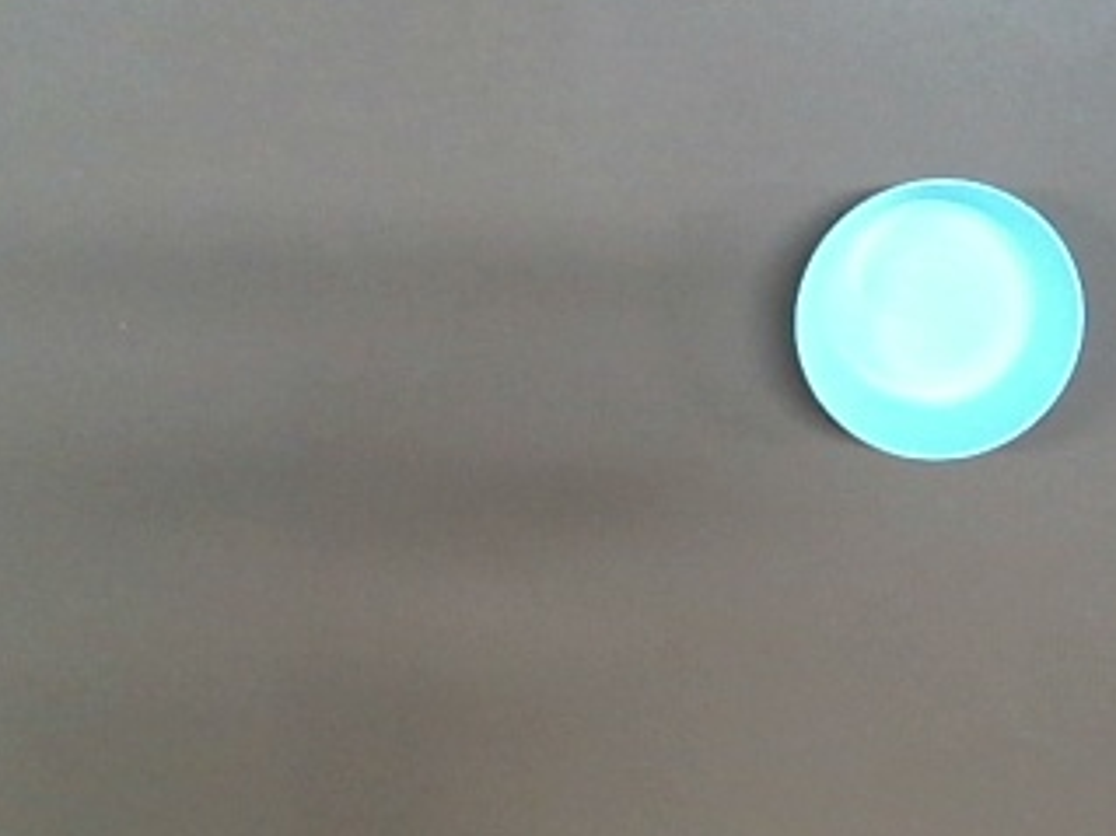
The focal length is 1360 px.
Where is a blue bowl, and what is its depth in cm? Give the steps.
Position in the image: (935, 313)
Opposite edges: (795, 320), (1082, 320)
Size in the image = 1082 − 795 = 287 px
Physical size ≈ 12.2 cm
Depth = focal length × physical size / size in the image = 1360 × 12.2 / 287 = 57.8 cm
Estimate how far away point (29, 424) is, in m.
0.66
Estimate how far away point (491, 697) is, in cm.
67.8
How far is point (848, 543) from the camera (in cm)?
64.4
